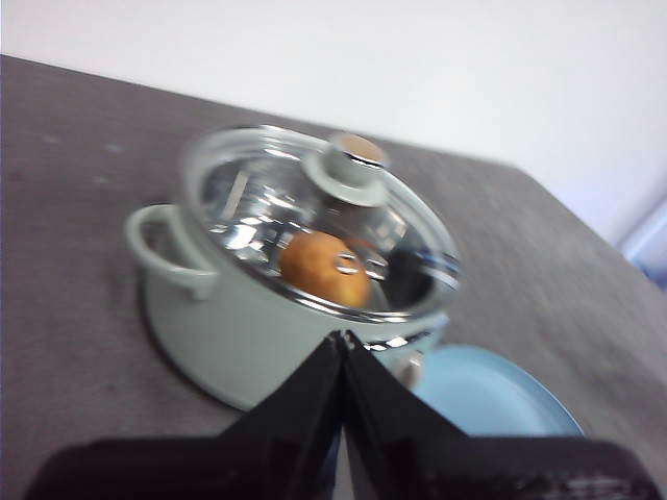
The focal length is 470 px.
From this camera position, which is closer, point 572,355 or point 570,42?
point 572,355

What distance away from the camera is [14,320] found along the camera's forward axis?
353 mm

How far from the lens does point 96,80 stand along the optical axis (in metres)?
0.680

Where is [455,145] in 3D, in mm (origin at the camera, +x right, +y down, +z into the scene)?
(256, -236, 1059)

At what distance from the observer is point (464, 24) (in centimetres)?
86.9

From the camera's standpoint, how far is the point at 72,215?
1.507ft

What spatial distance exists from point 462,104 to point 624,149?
60.5cm

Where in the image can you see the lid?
[324,207]

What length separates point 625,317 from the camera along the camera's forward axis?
756 millimetres

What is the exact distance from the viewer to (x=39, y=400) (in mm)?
316

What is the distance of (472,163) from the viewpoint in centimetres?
106.8

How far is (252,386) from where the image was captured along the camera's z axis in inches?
12.80

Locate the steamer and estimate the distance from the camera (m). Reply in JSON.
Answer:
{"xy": [261, 314], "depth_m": 0.293}

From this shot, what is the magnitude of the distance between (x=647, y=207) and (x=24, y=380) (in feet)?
5.624

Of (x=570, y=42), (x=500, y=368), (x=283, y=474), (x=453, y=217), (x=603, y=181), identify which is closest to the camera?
(x=283, y=474)

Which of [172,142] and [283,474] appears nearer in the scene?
[283,474]

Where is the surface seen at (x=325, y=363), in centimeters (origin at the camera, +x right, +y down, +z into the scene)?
(-0.4, 2.6, 10.8)

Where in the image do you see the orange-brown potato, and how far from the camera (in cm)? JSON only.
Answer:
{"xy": [324, 270], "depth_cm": 37.4}

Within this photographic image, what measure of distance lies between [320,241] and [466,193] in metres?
0.578

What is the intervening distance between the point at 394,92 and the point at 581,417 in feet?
2.123
